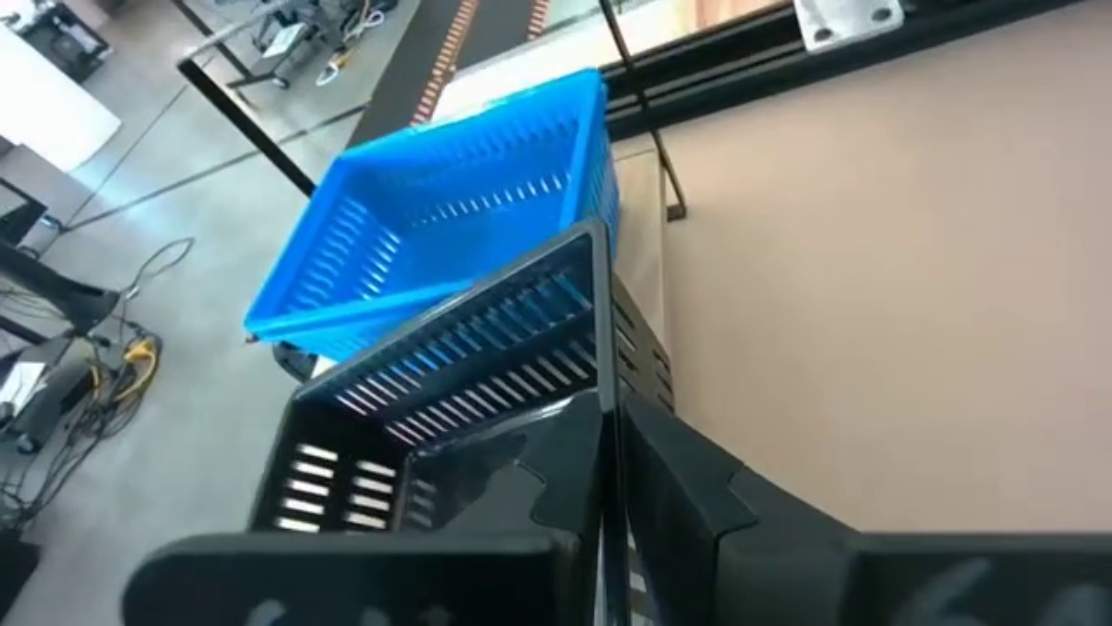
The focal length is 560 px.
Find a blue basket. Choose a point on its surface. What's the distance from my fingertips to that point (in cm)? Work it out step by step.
Where the fingertips would meet: pixel (613, 416), depth ≈ 11.0 cm
Blue basket: pixel (442, 199), depth ≈ 30.9 cm
Forward = object depth − fingertip depth = 30.9 − 11.0 = 19.9 cm
Right of the fingertips ≈ -7.5 cm
Down from the fingertips ≈ -8.4 cm
Straight-line distance = √(forward² + right² + down²) = √(19.9² + (-7.5)² + (-8.4)²) = 22.9 cm
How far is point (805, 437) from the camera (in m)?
0.220
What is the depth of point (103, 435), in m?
2.191
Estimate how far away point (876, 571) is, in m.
0.035
